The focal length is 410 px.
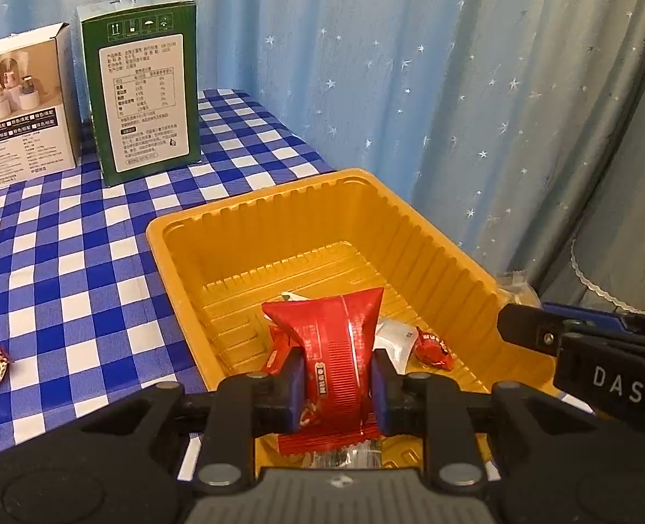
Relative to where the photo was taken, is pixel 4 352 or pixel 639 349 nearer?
pixel 639 349

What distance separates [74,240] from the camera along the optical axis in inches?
14.57

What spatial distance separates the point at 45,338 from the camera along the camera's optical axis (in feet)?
0.938

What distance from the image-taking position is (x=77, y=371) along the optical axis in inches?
10.67

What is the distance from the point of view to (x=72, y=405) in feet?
0.819

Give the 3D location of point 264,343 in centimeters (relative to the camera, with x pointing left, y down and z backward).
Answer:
(4.5, 6.4, -31.5)

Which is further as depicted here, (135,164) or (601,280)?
(601,280)

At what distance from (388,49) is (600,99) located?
2.079 ft

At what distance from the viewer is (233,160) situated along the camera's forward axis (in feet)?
1.669

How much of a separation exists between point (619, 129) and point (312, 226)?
3.445 ft

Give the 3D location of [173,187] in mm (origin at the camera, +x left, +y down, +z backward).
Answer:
(174, -86, -452)

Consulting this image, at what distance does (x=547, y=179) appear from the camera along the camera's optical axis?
1016 millimetres

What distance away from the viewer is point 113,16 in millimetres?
325

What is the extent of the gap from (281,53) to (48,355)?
0.684 meters

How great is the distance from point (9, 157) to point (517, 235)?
123.6 centimetres

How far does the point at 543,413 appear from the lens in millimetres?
79

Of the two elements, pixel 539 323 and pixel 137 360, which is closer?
pixel 539 323

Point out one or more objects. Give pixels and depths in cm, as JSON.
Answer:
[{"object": "beige box", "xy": [23, 107], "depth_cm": 38.8}, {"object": "yellow tray", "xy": [253, 216], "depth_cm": 34.9}, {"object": "small red candy", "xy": [432, 347], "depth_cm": 30.3}, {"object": "red snack packet", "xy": [337, 349], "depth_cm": 14.6}, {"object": "green box", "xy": [139, 91], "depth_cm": 39.5}]
